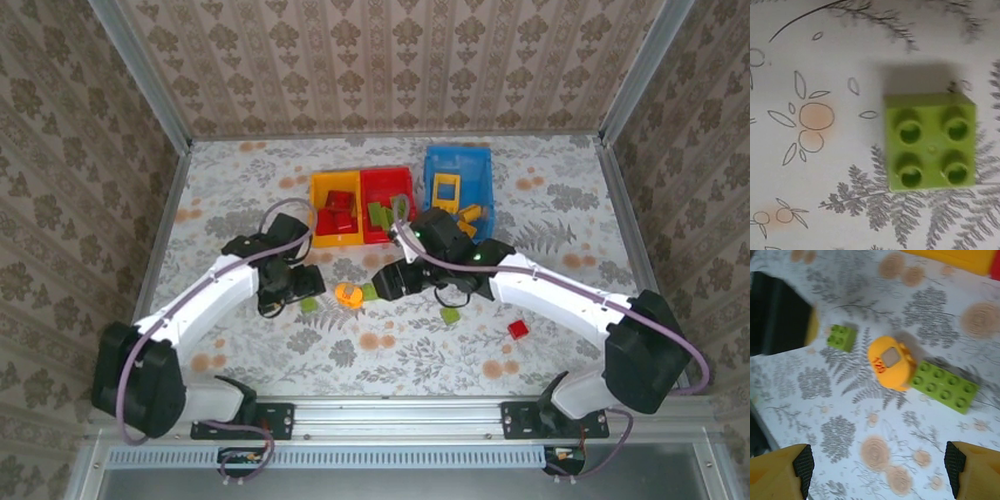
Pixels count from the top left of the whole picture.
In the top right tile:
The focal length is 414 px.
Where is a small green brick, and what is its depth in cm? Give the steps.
Position in the image: (929, 141)
Edges: (885, 139), (976, 134)
Size in the image = √((976 - 885)² + (139 - 134)²) = 91 px
Real size ≈ 3.2 cm
Distance from the camera = focal length · real size / size in the image = 414 · 3.2 / 91 = 14.6 cm
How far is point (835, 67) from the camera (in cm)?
15.1
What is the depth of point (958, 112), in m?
0.142
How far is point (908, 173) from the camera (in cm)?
14.5
